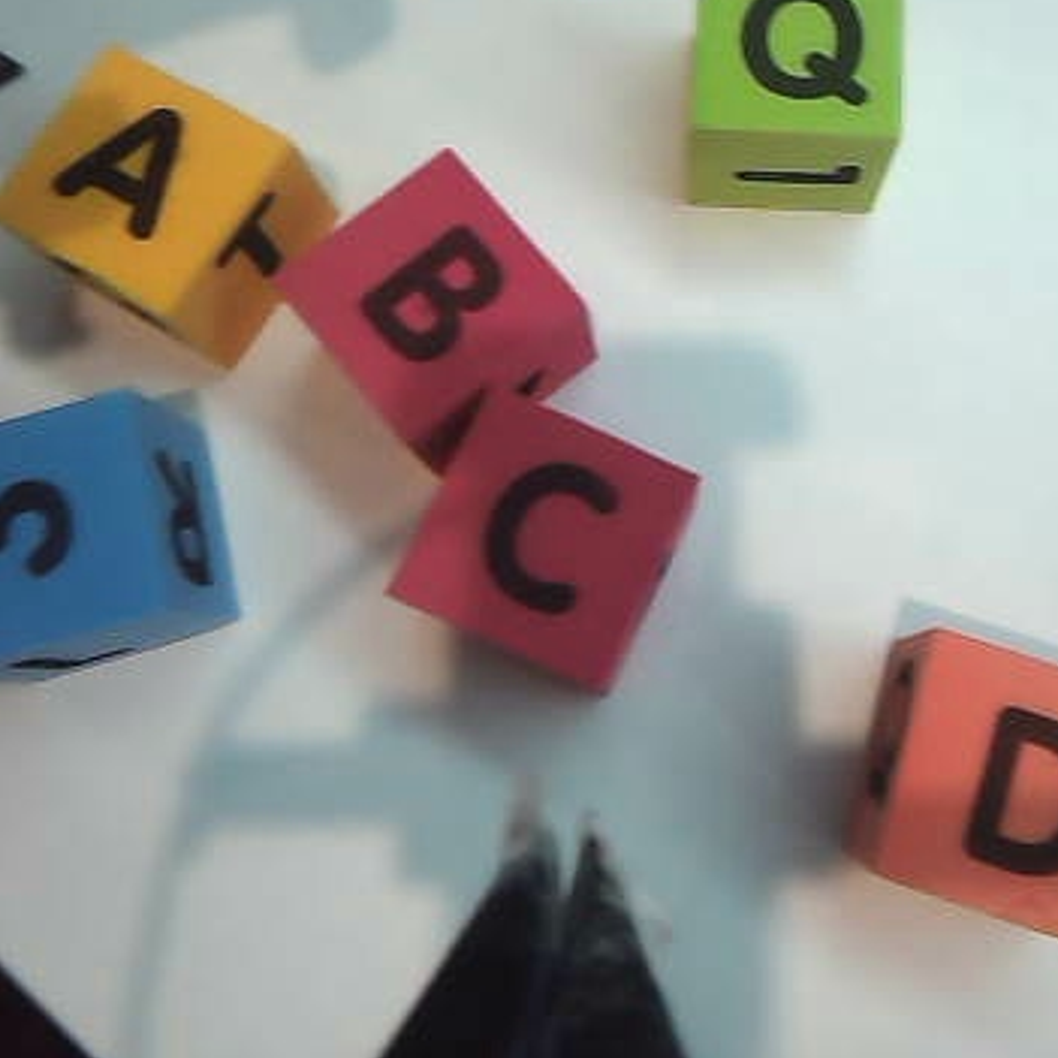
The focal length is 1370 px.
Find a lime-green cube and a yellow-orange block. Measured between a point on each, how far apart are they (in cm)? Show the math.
Lime-green cube: pixel (797, 55), depth ~ 32.3 cm
Yellow-orange block: pixel (152, 188), depth ~ 31.0 cm
Difference in the image plane ~ 15.0 cm
Depth difference = 32.3 - 31.0 = 1.3 cm
Total distance = sqrt(difference in the image plane**2 + depth difference**2) = sqrt(15.0**2 + 1.3**2) = 15.1 cm
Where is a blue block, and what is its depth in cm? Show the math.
Location: (64, 529)
Edges: (28, 417), (95, 658)
Span in pixels = sqrt((95 - 28)**2 + (658 - 417)**2) = 250 px
Real span ~ 5.5 cm
Distance from the camera = focal length * real span / span in pixels = 1370 * 5.5 / 250 = 30.1 cm
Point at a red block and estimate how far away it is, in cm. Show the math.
Location: (541, 550)
Edges: (442, 486), (654, 587)
Span in pixels = sqrt((654 - 442)**2 + (587 - 486)**2) = 235 px
Real span ~ 5.0 cm
Distance from the camera = focal length * real span / span in pixels = 1370 * 5.0 / 235 = 29.1 cm
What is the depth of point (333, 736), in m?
0.33
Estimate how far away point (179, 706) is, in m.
0.33
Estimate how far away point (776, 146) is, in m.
0.33
